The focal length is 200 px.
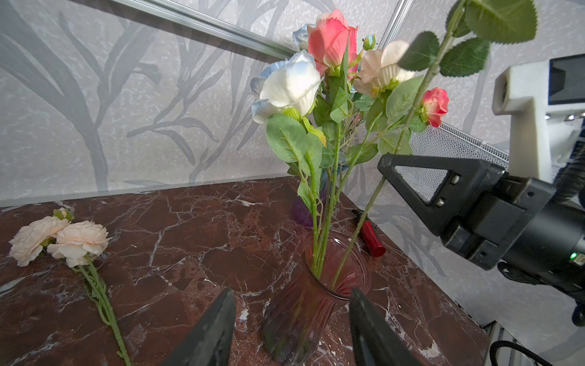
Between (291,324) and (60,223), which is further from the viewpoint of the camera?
(60,223)

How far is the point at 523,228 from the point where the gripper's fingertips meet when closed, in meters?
0.159

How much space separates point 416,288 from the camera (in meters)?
0.588

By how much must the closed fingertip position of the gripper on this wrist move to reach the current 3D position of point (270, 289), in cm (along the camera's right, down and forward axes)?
(-4.5, 16.4, 34.7)

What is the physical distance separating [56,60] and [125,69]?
0.094 m

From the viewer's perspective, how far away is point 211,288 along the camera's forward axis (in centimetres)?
40.4

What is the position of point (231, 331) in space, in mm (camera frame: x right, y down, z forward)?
(-26, 61, 89)

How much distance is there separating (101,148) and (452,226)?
64.2cm

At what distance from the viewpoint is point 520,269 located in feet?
0.528

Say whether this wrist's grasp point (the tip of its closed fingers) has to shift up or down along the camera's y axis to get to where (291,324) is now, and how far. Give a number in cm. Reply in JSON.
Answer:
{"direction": "down", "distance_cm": 15.3}

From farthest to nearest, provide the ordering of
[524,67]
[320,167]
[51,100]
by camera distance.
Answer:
1. [51,100]
2. [320,167]
3. [524,67]

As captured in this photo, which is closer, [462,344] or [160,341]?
[160,341]

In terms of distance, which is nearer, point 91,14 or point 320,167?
point 320,167

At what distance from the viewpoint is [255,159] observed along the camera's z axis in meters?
0.733

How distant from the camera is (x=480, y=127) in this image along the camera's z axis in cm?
58.2

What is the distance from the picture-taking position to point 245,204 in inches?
24.17

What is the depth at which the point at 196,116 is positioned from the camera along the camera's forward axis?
0.541 metres

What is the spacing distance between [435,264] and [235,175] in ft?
2.436

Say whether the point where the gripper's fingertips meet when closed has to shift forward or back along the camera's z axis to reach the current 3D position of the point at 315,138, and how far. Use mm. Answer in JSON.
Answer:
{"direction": "forward", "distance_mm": 124}

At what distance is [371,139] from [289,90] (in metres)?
0.149

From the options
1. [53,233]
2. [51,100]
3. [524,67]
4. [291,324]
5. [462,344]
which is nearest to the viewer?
[524,67]

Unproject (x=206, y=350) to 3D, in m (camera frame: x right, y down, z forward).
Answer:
(-0.028, 0.051, 0.066)

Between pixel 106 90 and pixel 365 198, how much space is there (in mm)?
863

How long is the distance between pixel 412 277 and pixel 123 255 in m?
0.734

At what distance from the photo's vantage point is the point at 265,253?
1.663ft

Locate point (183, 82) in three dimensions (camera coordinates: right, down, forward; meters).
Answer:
(-0.253, -0.219, 0.480)

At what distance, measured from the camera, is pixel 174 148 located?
21.83 inches
